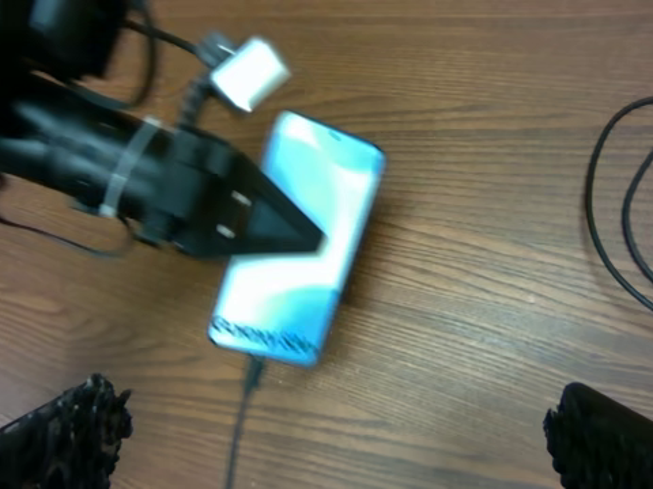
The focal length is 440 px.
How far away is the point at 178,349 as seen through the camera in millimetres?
421

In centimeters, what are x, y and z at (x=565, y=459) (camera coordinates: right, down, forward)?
(5.0, 4.5, 9.0)

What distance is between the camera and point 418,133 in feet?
1.316

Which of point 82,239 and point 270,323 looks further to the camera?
point 82,239

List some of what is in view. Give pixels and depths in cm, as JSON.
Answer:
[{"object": "small white block", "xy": [248, 72], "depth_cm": 25.5}]

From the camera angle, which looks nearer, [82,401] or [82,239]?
[82,401]

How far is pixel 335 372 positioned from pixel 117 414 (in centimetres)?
28.5

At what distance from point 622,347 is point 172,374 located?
1.228 ft

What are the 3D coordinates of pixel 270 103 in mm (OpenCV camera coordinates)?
(-59, -148, 467)

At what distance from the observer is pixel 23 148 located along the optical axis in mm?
232

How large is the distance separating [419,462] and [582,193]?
24.3cm

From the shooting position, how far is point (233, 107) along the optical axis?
0.863ft

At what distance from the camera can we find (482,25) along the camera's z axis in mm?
411

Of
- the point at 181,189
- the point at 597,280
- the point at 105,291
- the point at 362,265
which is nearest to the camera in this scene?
the point at 181,189

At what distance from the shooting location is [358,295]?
0.377 metres

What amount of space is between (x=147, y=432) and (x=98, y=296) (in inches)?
6.01

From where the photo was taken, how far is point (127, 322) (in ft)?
1.475

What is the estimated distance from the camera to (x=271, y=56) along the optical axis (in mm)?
257
